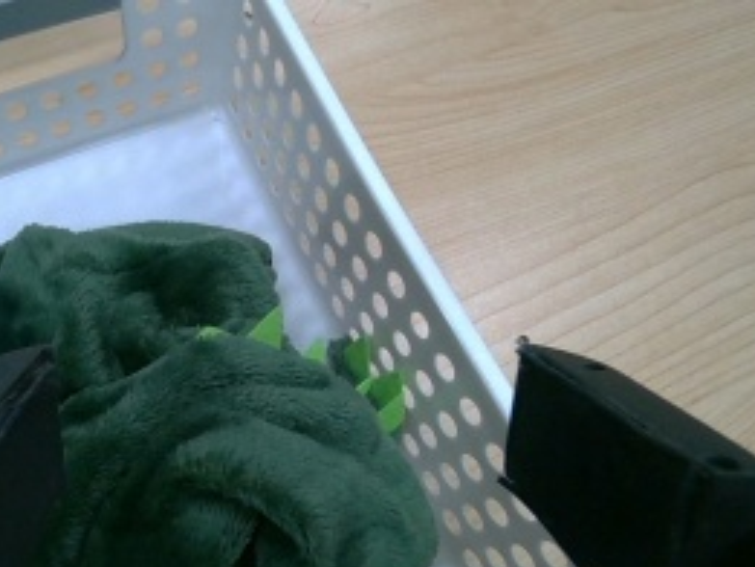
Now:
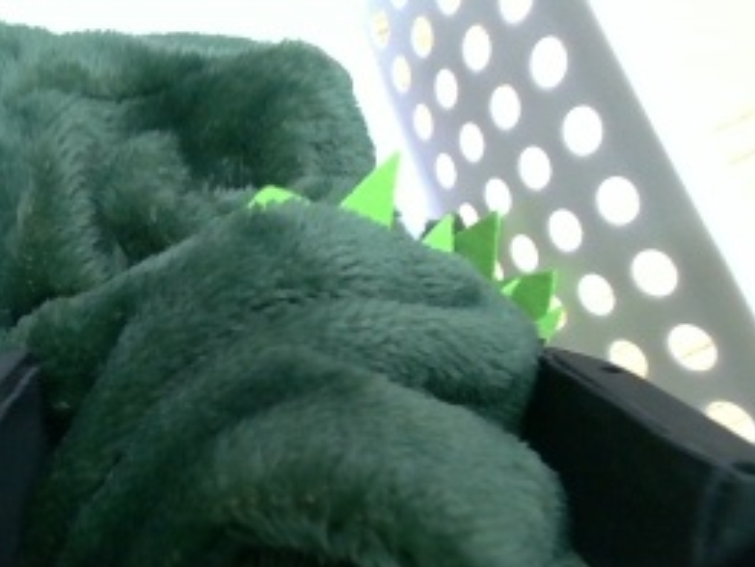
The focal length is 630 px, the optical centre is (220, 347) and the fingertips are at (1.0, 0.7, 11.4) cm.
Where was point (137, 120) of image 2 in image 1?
[127, 285]
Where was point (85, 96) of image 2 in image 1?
[94, 271]
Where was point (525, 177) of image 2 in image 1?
[377, 311]
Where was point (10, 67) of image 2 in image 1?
[46, 256]
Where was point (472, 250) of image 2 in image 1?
[354, 357]
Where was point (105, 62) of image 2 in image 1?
[107, 250]
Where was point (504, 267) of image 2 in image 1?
[378, 367]
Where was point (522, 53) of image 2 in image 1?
[361, 238]
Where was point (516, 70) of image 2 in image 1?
[360, 248]
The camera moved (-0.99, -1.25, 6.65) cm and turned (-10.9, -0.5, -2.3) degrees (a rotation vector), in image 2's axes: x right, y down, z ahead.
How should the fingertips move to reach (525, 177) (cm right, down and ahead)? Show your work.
Match in image 1: (377, 311)
Lens distortion: small
With the camera's turn undone = (377, 311) rotated by (10.9, 0.5, 2.3) degrees = (391, 194)
Disparity in x = 391 - 525 = -134 px
Pixels from centre = 391 - 220 = 171 px
Depth = (focal length × move right - pixels from centre × move ahead) / disparity = (630 × (-0.99) - 171 × 6.65) / (-134) = (-623.7 - 1137.15) / (-134) = -1760.85 / (-134) = 13.1 cm
Right of the camera = (x - centre x) × depth / focal length = (525 - 220) × 13.1 / 630 = 6.3 cm
Down from the camera = (y - centre y) × depth / focal length = (177 - 347) × 13.1 / 630 = -3.5 cm
From the fingertips = (right, down, depth) - fingertips = (6.3, -3.5, 13.1) - (1.0, 0.7, 11.4) = (5.3, -4.2, 1.7) cm
Would closing now pinch that exact spot? no
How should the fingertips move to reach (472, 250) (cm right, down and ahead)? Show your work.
Match in image 1: (354, 357)
Lens distortion: small
With the camera's turn undone = (354, 357) rotated by (10.9, 0.5, 2.3) degrees = (364, 242)
Disparity in x = 364 - 472 = -108 px
Pixels from centre = 364 - 220 = 144 px
Depth = (focal length × move right - pixels from centre × move ahead) / disparity = (630 × (-0.99) - 144 × 6.65) / (-108) = (-623.7 - 957.6) / (-108) = -1581.3 / (-108) = 14.6 cm
Right of the camera = (x - centre x) × depth / focal length = (472 - 220) × 14.6 / 630 = 5.8 cm
Down from the camera = (y - centre y) × depth / focal length = (250 - 347) × 14.6 / 630 = -2.2 cm
From the fingertips = (right, down, depth) - fingertips = (5.8, -2.2, 14.6) - (1.0, 0.7, 11.4) = (4.8, -2.9, 3.2) cm
Would closing now pinch that exact spot? no
